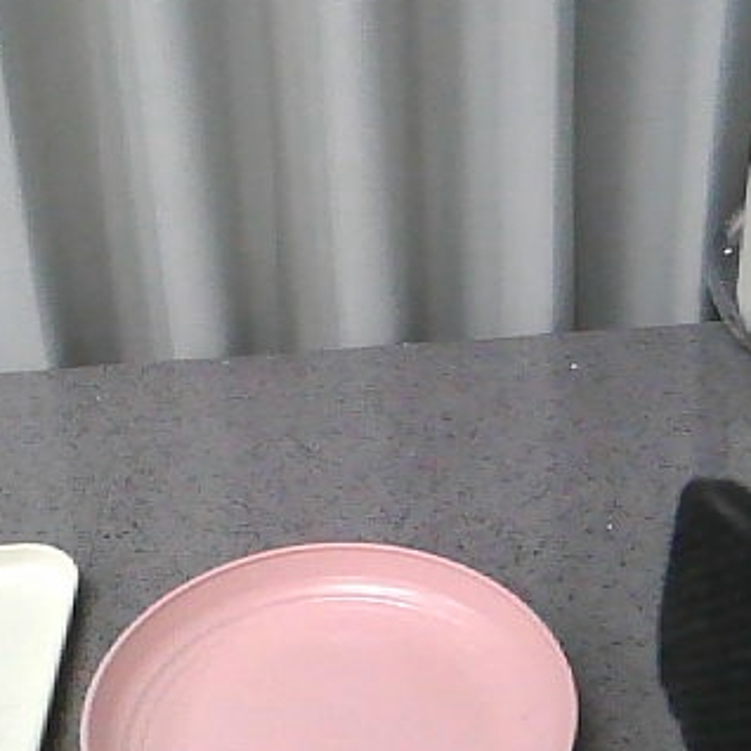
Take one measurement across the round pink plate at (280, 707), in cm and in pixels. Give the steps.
Physical span ≈ 19.3 cm
Endpoints: (86, 707), (577, 707)
Apparent span = 577 - 86 = 491 px
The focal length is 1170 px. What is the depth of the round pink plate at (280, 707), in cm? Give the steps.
Depth = focal length * physical span / apparent span = 1170 * 19.3 / 491 = 46.0 cm
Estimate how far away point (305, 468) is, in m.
0.684
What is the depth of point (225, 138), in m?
0.795
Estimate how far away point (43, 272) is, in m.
0.815
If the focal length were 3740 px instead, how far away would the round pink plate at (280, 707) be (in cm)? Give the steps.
Depth = focal length * physical span / apparent span = 3740 * 19.3 / 491 = 147.0 cm
